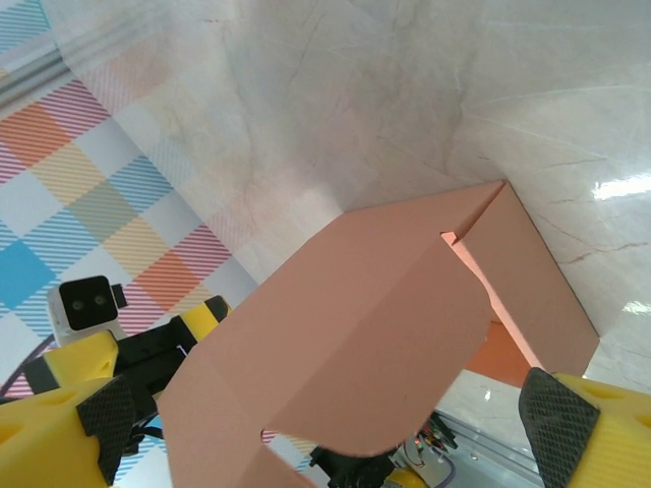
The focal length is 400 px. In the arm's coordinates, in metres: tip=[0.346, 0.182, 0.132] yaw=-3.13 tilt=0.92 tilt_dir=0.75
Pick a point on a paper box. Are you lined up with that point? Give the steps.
Paper box: pixel (349, 345)
Spot straight below the gripper: (571, 125)
Offset right in the image ≈ -0.011 m
Offset up in the image ≈ -0.041 m
Image right, in the arm's axes = (cos(yaw), sin(yaw)) = (cos(-3.13), sin(-3.13)) = (-1.000, -0.012)
Image up, in the arm's axes = (-sin(yaw), cos(yaw)) = (0.012, -1.000)
Move = offset right · image right + offset up · image up = -0.011 · (-1.000, -0.012) + (-0.041) · (0.012, -1.000) = (0.011, 0.041) m
Target = tip + move = (0.346, 0.182) + (0.011, 0.041) = (0.357, 0.223) m
Distance to move = √(0.011² + 0.041²) = 0.042 m
Lined up (within 0.02 m)? 0.042 ≥ 0.02, so no
